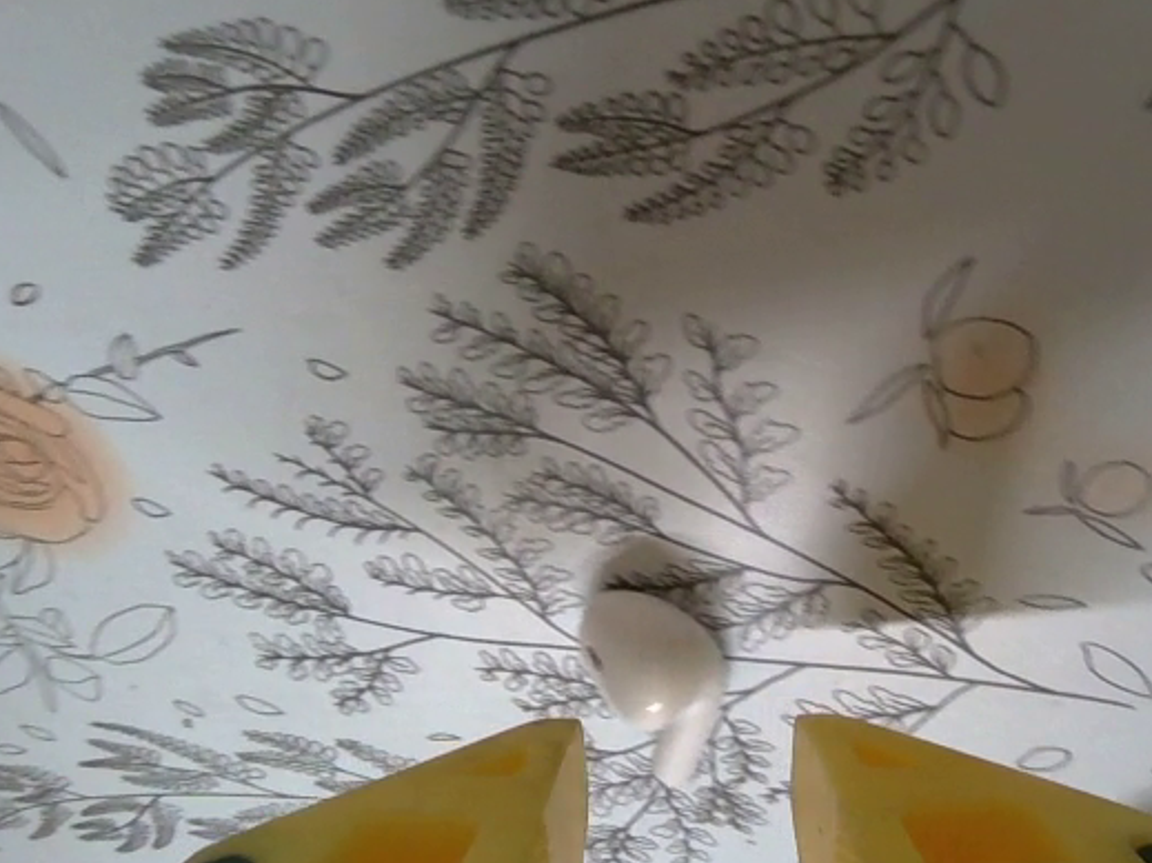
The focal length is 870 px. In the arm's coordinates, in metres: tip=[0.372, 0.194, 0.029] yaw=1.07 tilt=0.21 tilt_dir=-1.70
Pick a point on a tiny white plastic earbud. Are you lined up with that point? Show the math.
Tiny white plastic earbud: pixel (660, 668)
Where the gripper would land: (708, 670)
Offset right in the picture ≈ -0.006 m
Offset up in the picture ≈ 0.001 m
Picture right, in the arm's axes = (cos(yaw), sin(yaw)) = (cos(1.07), sin(1.07)) = (0.480, 0.877)
Picture up, in the arm's axes = (-sin(yaw), cos(yaw)) = (-0.877, 0.480)
Move = offset right × picture right + offset up × picture up = -0.006 × (0.480, 0.877) + 0.001 × (-0.877, 0.480) = (-0.004, -0.005) m
New position = tip + move = (0.372, 0.194) + (-0.004, -0.005) = (0.368, 0.189) m
Length of the move = √((-0.004)² + (-0.005)²) = 0.006 m
Lined up (within 0.02 m)? 0.006 < 0.02, so yes
